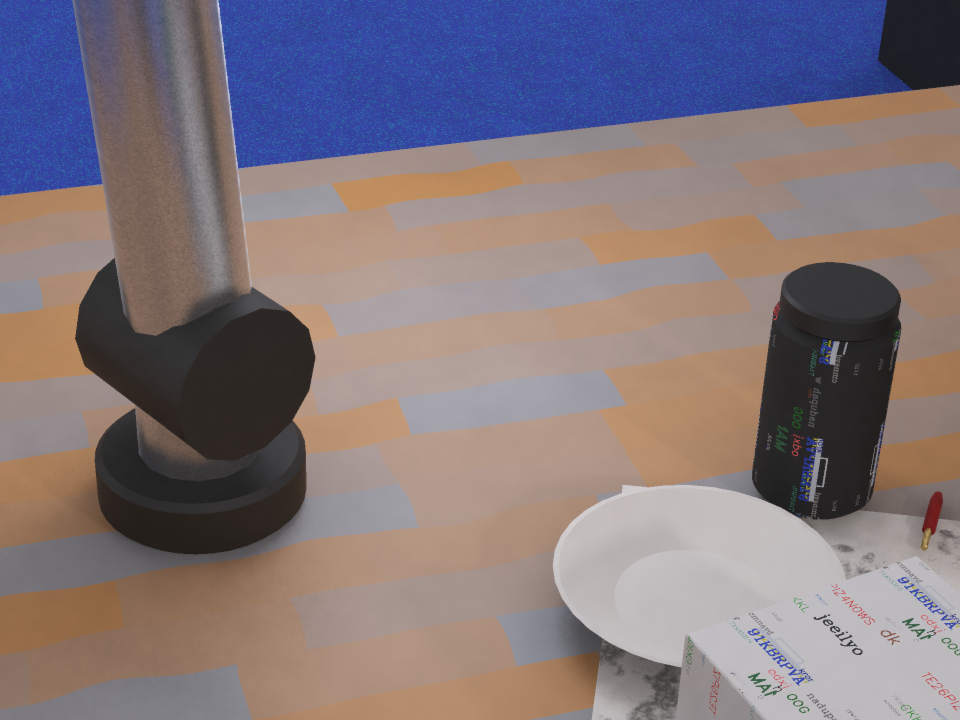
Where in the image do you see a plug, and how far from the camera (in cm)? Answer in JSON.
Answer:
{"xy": [931, 518], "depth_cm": 110.5}

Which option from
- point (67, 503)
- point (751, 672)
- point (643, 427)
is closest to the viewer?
point (751, 672)

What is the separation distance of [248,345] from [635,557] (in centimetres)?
24.4

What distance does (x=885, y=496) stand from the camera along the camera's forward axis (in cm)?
113.8

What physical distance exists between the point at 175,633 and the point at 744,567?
312mm

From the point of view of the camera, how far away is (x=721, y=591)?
3.444 feet

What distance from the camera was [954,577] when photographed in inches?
42.24

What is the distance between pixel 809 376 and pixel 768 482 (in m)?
0.082

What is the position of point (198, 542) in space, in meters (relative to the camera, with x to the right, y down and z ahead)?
(-0.155, 0.100, 1.063)

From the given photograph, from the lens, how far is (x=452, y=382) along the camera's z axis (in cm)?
122.7

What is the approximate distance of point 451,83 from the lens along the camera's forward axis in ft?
11.469

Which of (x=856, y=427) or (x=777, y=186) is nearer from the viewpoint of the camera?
(x=856, y=427)

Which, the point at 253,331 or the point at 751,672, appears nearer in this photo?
the point at 751,672

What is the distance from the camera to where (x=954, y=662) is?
882 millimetres

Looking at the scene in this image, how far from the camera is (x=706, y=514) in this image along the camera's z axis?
108.9 cm

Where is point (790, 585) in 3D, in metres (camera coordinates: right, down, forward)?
(0.169, 0.122, 1.049)

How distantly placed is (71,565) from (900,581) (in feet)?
1.464

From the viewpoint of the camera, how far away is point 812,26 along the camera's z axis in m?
3.773
